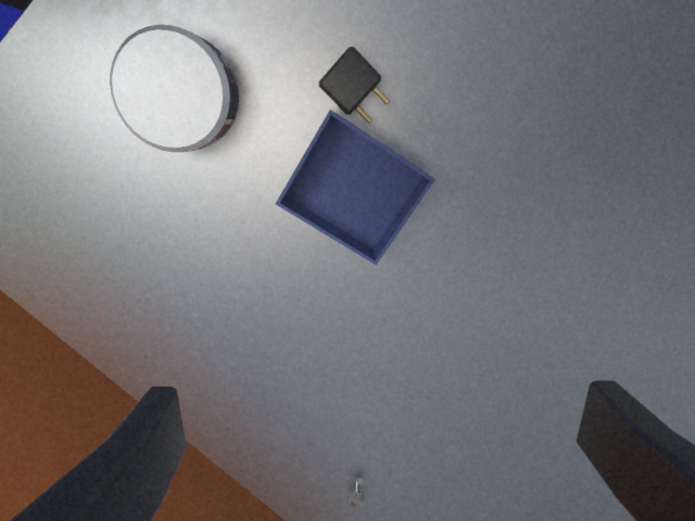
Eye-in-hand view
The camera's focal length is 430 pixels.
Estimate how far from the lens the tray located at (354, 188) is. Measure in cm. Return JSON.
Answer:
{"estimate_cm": 35.4}
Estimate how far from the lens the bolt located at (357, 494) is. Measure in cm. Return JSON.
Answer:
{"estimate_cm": 44.9}
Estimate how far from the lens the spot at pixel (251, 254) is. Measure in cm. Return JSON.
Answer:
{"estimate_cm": 37.7}
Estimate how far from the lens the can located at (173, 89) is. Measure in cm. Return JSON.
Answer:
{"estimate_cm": 30.1}
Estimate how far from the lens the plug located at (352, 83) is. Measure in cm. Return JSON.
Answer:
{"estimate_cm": 31.8}
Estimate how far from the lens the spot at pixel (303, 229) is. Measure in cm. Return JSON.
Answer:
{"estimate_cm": 36.9}
